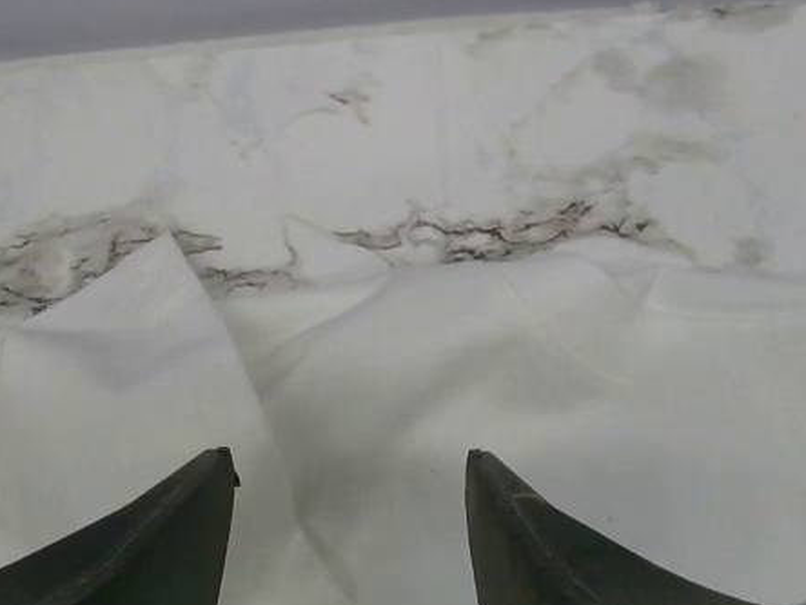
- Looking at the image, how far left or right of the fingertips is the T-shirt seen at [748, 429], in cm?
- Right: 11.9cm.
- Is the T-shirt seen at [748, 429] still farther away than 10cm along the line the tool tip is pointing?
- No.
